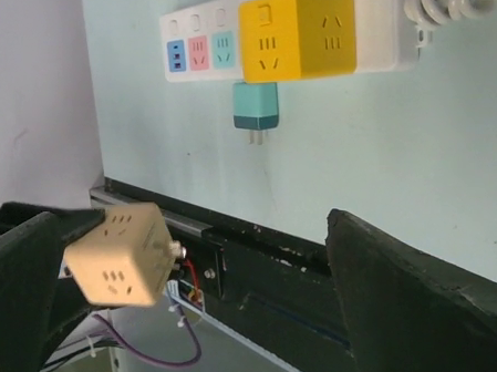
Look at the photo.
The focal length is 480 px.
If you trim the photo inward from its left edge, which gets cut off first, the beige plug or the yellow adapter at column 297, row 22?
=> the beige plug
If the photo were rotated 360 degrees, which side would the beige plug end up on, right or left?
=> left
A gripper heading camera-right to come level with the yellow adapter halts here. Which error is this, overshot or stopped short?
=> stopped short
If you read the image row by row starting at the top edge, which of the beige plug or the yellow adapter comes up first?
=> the yellow adapter
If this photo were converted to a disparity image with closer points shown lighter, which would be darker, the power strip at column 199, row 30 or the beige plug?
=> the power strip
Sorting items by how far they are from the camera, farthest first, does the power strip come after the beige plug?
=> no
